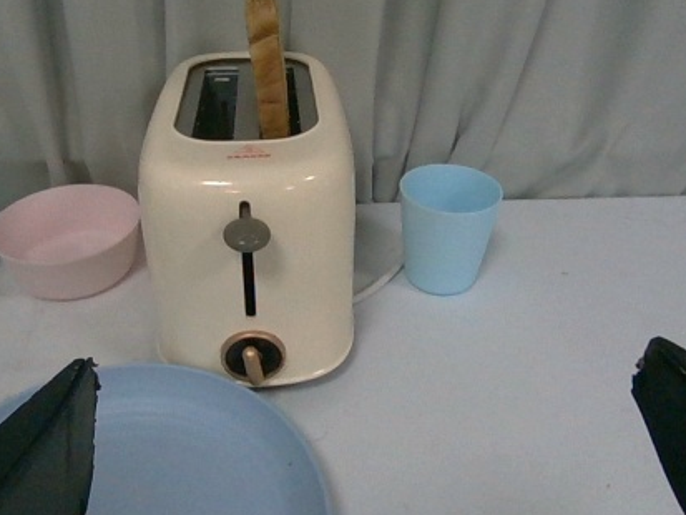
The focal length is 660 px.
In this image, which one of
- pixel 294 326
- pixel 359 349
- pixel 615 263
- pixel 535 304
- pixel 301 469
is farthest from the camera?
pixel 615 263

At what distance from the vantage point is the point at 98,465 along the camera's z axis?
1.257 ft

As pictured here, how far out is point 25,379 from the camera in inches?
17.31

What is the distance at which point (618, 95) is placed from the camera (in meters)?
0.585

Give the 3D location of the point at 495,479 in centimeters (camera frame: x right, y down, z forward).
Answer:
(8.8, 12.9, 40.2)

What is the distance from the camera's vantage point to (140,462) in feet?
1.270

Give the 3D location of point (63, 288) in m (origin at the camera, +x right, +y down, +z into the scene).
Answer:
(-0.214, 0.024, 0.492)

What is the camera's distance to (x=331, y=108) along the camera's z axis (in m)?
0.427

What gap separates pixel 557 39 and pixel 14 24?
1.408 feet

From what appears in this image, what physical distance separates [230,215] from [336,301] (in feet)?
0.308

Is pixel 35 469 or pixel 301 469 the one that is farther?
pixel 301 469

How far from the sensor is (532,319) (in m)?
0.519

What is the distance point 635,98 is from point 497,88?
0.126m

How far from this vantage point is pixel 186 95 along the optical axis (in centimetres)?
44.2

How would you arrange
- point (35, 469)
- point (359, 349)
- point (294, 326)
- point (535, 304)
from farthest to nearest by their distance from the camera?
point (535, 304) > point (359, 349) > point (294, 326) > point (35, 469)

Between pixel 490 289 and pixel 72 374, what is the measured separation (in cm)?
47.9

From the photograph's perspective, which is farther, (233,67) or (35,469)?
(233,67)

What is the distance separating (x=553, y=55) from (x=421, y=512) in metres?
0.378

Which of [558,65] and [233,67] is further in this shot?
[558,65]

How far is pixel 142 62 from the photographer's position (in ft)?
1.670

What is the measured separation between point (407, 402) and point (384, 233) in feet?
0.639

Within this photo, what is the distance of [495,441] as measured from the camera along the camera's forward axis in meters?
0.424

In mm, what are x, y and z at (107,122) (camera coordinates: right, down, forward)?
(-200, -115, 539)
